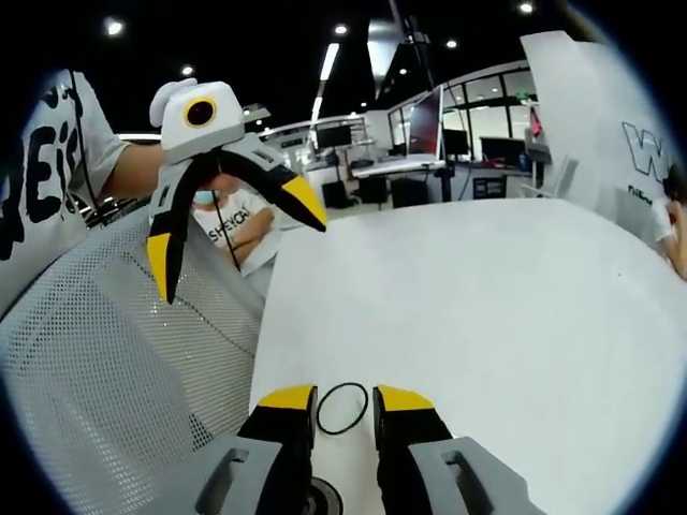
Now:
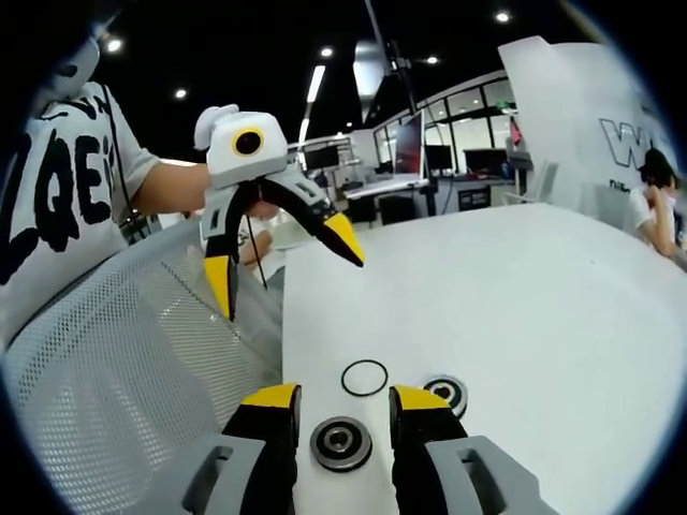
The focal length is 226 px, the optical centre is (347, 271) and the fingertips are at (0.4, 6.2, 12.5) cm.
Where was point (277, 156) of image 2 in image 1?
[231, 124]
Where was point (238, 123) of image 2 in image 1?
[191, 94]
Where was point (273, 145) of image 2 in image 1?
[226, 114]
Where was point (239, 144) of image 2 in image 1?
[191, 115]
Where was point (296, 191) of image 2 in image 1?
[254, 159]
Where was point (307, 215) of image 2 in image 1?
[266, 181]
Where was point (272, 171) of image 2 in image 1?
[228, 141]
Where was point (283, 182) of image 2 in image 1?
[241, 151]
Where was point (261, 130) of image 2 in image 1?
[213, 99]
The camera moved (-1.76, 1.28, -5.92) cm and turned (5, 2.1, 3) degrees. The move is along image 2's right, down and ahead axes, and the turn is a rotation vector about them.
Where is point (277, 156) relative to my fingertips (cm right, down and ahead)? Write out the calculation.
Same point in image 1: (231, 124)
Lens distortion: too large to triangulate
Depth by eye ≈ 18.3 cm
Right of the camera ≈ -6.5 cm
Down from the camera ≈ -10.7 cm
Offset = (right, down, depth) - fingertips = (-6.5, -10.7, 18.3) - (0.4, 6.2, 12.5) = (-6.9, -16.9, 5.8) cm
Between the fingers? no
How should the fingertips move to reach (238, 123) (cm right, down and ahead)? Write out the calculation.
Same point in image 1: (191, 94)
Lens distortion: too large to triangulate
Depth by eye ≈ 14.8 cm
Right of the camera ≈ -9.4 cm
Down from the camera ≈ -12.7 cm
Offset = (right, down, depth) - fingertips = (-9.4, -12.7, 14.8) - (0.4, 6.2, 12.5) = (-9.8, -18.9, 2.3) cm
Between the fingers? no
